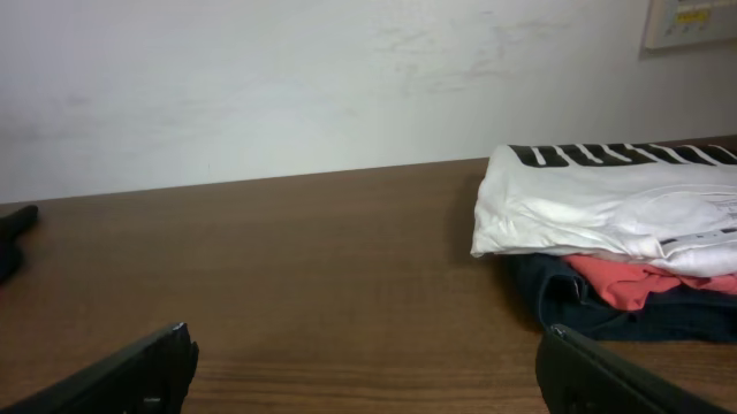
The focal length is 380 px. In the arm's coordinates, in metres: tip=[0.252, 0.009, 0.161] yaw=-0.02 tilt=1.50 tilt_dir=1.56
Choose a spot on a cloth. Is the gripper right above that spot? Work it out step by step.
Cloth: at (684, 314)
Where the gripper would land: below the image
Gap right in the image ~ 0.210 m
Gap up in the image ~ 0.132 m
Image right, in the arm's axes = (cos(yaw), sin(yaw)) = (cos(-0.02), sin(-0.02)) = (1.000, -0.020)
Image up, in the arm's axes = (-sin(yaw), cos(yaw)) = (0.020, 1.000)
Move = gap right * image right + gap up * image up = 0.210 * (1.000, -0.020) + 0.132 * (0.020, 1.000) = (0.213, 0.128) m
New position = tip + move = (0.252, 0.009) + (0.213, 0.128) = (0.465, 0.137) m
Length of the move = sqrt(0.213**2 + 0.128**2) = 0.249 m
Lined up (within 0.02 m)? 0.249 >= 0.02, so no
